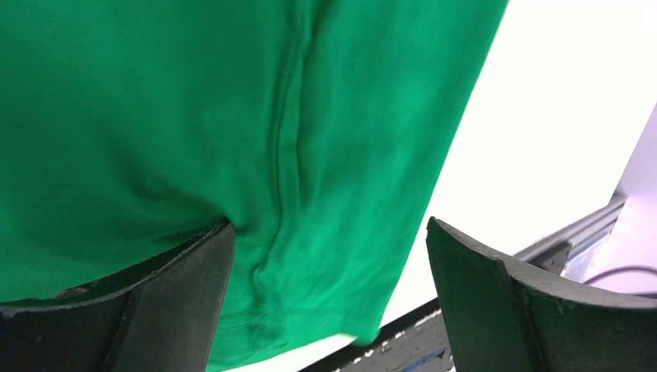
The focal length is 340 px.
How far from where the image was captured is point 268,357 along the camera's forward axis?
200mm

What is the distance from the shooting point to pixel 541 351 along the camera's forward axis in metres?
0.067

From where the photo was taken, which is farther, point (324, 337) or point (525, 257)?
point (525, 257)

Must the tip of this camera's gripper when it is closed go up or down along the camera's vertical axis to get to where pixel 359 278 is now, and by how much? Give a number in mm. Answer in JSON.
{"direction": "down", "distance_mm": 40}

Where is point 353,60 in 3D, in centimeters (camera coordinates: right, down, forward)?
(0.8, -5.4, 14.2)

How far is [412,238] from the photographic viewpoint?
0.748ft

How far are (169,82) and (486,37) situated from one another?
15.9cm

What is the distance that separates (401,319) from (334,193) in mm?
167

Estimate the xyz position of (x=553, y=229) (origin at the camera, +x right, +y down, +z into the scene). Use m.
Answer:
(0.269, 0.052, 0.408)

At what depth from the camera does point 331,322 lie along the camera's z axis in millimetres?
221

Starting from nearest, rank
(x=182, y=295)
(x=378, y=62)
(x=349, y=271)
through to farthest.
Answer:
(x=182, y=295) → (x=378, y=62) → (x=349, y=271)

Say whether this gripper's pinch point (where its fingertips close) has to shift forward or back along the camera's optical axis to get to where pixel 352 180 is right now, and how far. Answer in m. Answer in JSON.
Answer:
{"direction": "forward", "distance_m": 0.023}

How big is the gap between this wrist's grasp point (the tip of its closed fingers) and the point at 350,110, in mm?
54

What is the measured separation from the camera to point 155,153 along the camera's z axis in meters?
0.117

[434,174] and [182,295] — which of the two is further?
[434,174]

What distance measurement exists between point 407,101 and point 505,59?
0.319ft

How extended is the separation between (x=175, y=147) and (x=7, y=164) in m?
0.045

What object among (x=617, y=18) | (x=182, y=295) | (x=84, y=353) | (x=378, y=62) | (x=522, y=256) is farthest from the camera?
(x=522, y=256)

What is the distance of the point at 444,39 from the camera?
165 millimetres

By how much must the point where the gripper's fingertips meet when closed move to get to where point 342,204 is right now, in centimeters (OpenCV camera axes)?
(0.6, -0.9, 2.6)

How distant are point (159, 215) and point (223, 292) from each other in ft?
0.128

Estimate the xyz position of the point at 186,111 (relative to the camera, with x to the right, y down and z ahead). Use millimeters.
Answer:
(-52, -26, 117)

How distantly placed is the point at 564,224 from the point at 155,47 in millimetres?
480

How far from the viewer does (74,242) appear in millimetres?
115

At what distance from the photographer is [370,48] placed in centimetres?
14.5

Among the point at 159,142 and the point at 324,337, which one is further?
the point at 324,337

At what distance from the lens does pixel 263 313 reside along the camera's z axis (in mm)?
180
